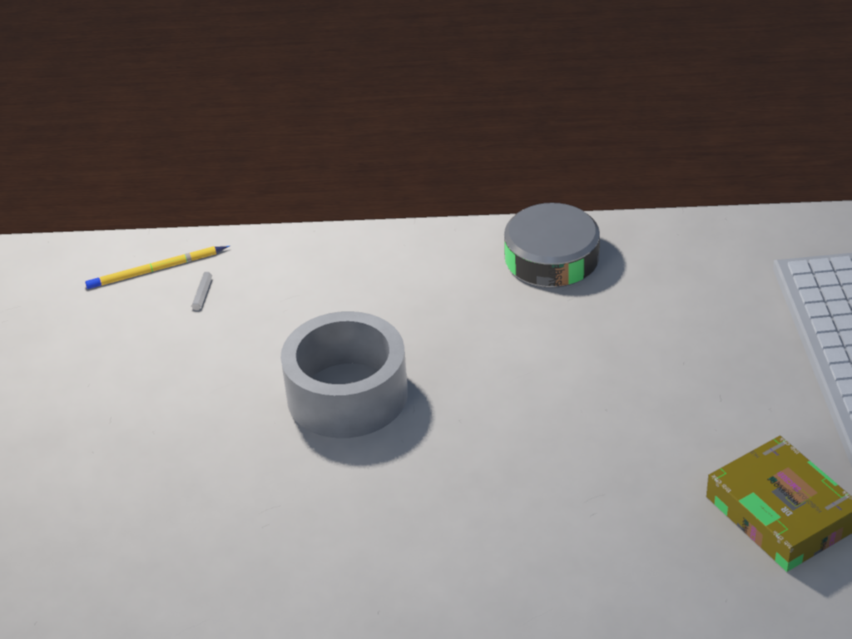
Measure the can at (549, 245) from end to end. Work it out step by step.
Real span ≈ 8.3 cm
Opposite edges: (504, 245), (599, 245)
Span in the image = 599 - 504 = 95 px
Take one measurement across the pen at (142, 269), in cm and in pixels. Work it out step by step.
Real span ≈ 13.5 cm
Opposite edges: (85, 285), (230, 245)
Span in the image = √((230 - 85)² + (285 - 245)²) = 150 px
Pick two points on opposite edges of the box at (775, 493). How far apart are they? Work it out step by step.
Real span ≈ 9.4 cm
Opposite edges: (738, 458), (831, 545)
Span in the image = √((831 - 738)² + (545 - 458)²) = 127 px
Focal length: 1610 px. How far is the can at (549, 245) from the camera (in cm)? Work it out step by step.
Depth = focal length · real span / span in the image = 1610 · 8.3 / 95 = 140.7 cm
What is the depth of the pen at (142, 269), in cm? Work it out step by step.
Depth = focal length · real span / span in the image = 1610 · 13.5 / 150 = 144.9 cm
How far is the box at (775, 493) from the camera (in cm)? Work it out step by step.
Depth = focal length · real span / span in the image = 1610 · 9.4 / 127 = 119.2 cm
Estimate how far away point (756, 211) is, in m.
1.487
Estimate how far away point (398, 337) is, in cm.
130.9
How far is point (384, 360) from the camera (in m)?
1.333
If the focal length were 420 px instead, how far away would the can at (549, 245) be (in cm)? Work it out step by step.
Depth = focal length · real span / span in the image = 420 · 8.3 / 95 = 36.7 cm
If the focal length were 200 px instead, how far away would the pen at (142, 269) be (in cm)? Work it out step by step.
Depth = focal length · real span / span in the image = 200 · 13.5 / 150 = 18.0 cm
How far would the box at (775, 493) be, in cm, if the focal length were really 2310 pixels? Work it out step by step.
Depth = focal length · real span / span in the image = 2310 · 9.4 / 127 = 171.0 cm
